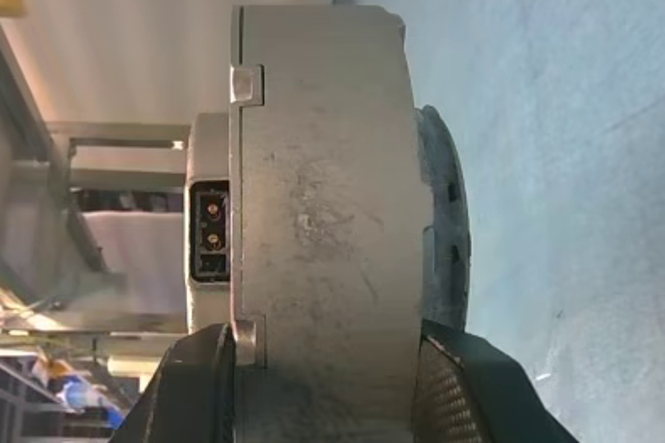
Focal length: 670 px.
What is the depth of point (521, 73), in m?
0.306
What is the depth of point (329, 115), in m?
0.097
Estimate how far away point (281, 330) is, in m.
0.091
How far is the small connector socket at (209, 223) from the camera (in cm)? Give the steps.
Real size ~ 1.7 cm
Opposite edges: (209, 181), (209, 283)
Apparent size = 283 - 181 = 102 px
Depth = focal length * real size / apparent size = 670 * 1.7 / 102 = 11.2 cm
